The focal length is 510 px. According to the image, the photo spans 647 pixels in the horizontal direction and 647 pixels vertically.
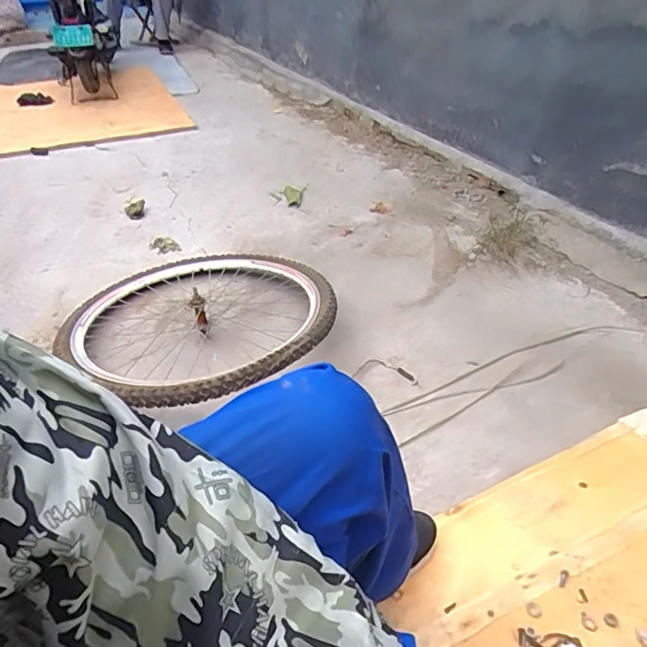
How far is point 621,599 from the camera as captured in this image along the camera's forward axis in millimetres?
741

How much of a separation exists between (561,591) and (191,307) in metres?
0.922

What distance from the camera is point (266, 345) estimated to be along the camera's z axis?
1.082 m

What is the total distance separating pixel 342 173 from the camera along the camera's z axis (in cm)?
193.0

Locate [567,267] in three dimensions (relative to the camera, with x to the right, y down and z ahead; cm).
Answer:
(69.8, -15.9, 145.5)

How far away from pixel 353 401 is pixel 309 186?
1.600 metres

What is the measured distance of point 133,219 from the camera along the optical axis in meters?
1.699

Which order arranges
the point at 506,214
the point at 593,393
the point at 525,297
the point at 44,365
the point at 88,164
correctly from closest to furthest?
1. the point at 44,365
2. the point at 593,393
3. the point at 525,297
4. the point at 506,214
5. the point at 88,164

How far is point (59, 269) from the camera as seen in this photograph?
1.487 meters

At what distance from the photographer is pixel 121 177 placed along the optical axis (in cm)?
193.3

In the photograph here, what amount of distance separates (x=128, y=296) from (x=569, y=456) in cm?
106.2

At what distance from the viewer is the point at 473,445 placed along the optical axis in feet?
3.234

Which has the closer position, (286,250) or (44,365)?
(44,365)

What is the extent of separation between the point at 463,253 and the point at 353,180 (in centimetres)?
57.6

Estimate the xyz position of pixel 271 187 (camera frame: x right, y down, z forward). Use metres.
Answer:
(-0.192, -0.499, 1.872)

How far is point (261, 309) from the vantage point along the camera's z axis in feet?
3.951

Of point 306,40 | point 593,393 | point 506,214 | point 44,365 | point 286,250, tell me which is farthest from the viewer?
point 306,40

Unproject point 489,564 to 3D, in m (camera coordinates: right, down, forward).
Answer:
(0.256, 0.372, 0.785)

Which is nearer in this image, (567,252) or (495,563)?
(495,563)

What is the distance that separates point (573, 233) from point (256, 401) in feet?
4.484

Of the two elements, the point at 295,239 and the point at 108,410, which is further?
the point at 295,239

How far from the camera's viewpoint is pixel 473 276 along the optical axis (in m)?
1.441

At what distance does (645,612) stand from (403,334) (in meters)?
0.710
